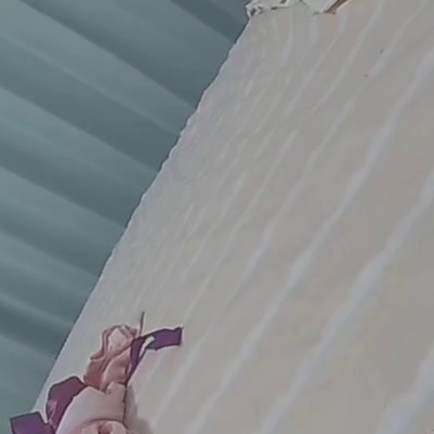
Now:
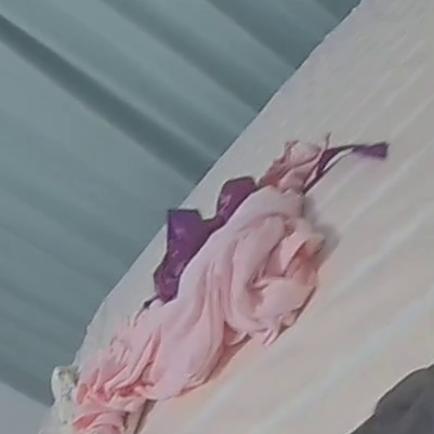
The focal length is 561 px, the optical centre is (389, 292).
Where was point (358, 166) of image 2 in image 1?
[162, 353]
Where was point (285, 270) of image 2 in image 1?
out of view
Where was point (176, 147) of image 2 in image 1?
[35, 327]
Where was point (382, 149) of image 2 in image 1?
[178, 334]
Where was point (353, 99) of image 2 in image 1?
[158, 274]
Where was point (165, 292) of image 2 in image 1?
out of view
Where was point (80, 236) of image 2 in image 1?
out of view
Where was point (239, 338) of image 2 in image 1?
out of view
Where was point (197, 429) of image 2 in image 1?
out of view
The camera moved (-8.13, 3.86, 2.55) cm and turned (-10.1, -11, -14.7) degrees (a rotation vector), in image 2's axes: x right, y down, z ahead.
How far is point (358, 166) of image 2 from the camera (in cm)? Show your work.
In image 1: (162, 353)
Lens distortion: too large to triangulate
Estimated depth ~ 50.7 cm
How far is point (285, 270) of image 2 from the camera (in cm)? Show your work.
In image 1: out of view, so can't triangulate
Estimated depth ~ 43.6 cm
